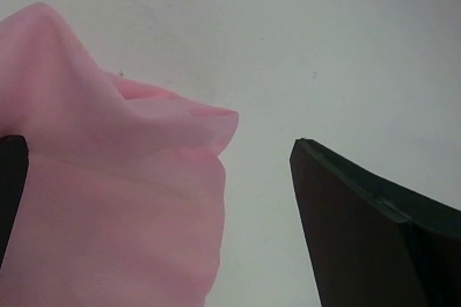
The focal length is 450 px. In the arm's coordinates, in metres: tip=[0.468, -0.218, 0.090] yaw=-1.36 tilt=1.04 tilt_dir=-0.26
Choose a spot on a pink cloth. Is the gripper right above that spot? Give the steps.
Pink cloth: at (111, 265)
Spot straight below the gripper: (67, 132)
Offset right in the image ≈ 0.032 m
Offset up in the image ≈ -0.072 m
Image right, in the arm's axes = (cos(yaw), sin(yaw)) = (cos(-1.36), sin(-1.36)) = (0.209, -0.978)
Image up, in the arm's axes = (-sin(yaw), cos(yaw)) = (0.978, 0.209)
Move = offset right * image right + offset up * image up = 0.032 * (0.209, -0.978) + (-0.072) * (0.978, 0.209) = (-0.064, -0.046) m
New position = tip + move = (0.468, -0.218) + (-0.064, -0.046) = (0.404, -0.264) m
Length of the move = sqrt((-0.064)^2 + (-0.046)^2) = 0.079 m
Lined up (within 0.02 m)? 0.079 >= 0.02, so no
